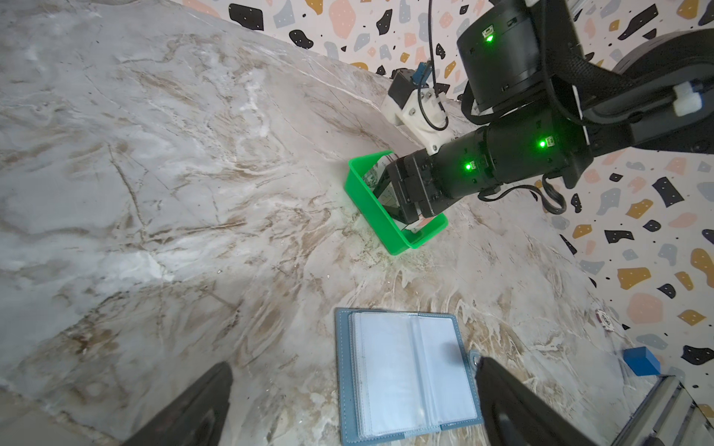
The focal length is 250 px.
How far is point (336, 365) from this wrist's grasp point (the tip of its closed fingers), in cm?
14.7

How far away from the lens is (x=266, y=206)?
275mm

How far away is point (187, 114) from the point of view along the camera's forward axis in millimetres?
290

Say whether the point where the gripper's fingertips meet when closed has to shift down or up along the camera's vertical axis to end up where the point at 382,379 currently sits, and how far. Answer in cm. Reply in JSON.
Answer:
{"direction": "down", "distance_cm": 7.5}

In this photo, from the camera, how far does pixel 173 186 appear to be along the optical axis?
0.24 m

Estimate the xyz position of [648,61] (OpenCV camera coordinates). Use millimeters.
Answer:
(175, -95, 149)

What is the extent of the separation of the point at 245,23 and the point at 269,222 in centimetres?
40.5

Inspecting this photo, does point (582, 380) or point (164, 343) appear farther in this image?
point (582, 380)

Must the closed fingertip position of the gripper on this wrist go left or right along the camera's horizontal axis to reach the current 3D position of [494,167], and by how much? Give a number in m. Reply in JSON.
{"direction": "right", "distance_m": 0.124}

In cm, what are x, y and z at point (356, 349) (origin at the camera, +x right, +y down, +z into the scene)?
(0.3, 10.3, 23.3)

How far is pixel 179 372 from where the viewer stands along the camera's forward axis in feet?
0.58

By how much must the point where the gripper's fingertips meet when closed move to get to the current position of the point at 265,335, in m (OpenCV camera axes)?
(-0.074, 0.032, 0.118)

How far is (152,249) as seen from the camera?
20.8 cm

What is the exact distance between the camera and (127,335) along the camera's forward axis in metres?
0.18

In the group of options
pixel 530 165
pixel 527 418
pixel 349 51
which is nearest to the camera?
pixel 527 418

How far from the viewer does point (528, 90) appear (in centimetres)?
18.8

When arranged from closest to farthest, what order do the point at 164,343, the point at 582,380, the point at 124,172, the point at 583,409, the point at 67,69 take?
the point at 164,343 < the point at 124,172 < the point at 67,69 < the point at 583,409 < the point at 582,380

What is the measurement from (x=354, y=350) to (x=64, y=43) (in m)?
0.43

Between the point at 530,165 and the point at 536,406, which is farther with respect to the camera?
the point at 530,165

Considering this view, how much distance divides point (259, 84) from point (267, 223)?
9.02 inches

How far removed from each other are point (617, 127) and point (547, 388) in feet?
1.02

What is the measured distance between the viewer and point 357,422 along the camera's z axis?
20.9cm

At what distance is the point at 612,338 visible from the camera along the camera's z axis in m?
0.45

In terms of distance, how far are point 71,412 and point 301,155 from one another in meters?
0.29

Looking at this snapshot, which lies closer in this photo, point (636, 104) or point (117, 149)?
point (636, 104)

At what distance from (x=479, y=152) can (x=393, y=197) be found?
0.327 feet

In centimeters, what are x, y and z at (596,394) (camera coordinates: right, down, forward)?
(34.9, 21.7, 35.7)
